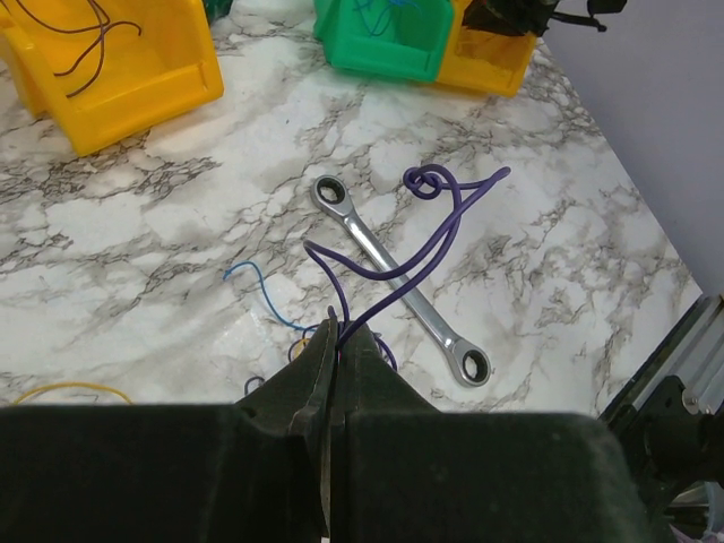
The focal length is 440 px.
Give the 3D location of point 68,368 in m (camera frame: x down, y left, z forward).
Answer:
(0.056, 0.182, 0.269)

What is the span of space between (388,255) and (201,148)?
17.8cm

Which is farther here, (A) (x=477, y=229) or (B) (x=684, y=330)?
(B) (x=684, y=330)

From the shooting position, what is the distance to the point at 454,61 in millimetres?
468

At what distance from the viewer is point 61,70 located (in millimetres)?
320

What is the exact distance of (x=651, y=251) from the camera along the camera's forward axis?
0.60 meters

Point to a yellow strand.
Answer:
(70, 385)

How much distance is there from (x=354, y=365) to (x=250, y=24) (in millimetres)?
427

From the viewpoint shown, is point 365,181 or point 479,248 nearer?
point 365,181

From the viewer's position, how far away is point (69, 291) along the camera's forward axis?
0.28m

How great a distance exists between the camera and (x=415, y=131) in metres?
0.47

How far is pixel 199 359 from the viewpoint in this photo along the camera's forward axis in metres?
0.30

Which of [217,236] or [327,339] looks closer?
[327,339]

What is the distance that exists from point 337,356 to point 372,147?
1.180 feet

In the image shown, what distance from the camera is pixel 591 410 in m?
0.46

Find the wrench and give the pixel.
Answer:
(402, 277)

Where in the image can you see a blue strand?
[267, 298]

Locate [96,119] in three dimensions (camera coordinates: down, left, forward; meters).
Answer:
(-0.103, 0.175, 0.286)

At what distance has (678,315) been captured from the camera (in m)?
0.58

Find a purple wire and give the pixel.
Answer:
(433, 235)

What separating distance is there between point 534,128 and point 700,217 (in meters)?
0.28
